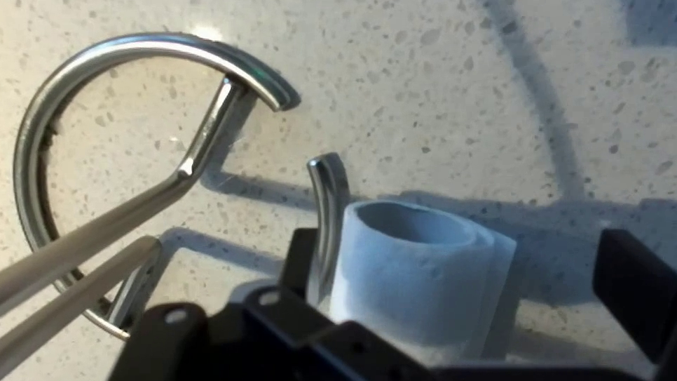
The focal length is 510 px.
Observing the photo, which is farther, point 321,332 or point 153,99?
point 153,99

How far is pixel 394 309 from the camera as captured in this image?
0.530 feet

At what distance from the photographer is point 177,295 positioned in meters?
0.23

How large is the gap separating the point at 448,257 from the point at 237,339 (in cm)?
7.3

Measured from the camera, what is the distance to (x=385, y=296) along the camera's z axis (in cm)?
16.2

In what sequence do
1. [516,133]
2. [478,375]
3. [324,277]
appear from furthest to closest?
[324,277] > [516,133] > [478,375]

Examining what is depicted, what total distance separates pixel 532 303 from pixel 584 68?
9.3 centimetres

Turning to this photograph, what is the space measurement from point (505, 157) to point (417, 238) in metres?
0.04

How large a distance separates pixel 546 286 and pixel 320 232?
9.2 centimetres

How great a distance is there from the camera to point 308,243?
14.4 centimetres

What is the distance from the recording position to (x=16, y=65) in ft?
0.69

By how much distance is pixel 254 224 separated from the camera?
21.5cm

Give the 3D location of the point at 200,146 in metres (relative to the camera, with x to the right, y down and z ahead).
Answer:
(-0.053, -0.017, 0.199)

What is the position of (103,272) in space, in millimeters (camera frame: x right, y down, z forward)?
(-81, 28, 181)

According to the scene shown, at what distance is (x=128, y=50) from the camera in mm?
198

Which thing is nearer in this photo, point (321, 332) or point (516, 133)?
point (321, 332)

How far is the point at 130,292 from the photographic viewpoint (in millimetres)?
226

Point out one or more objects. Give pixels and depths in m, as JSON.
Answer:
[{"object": "stand", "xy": [45, 263], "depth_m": 0.128}]
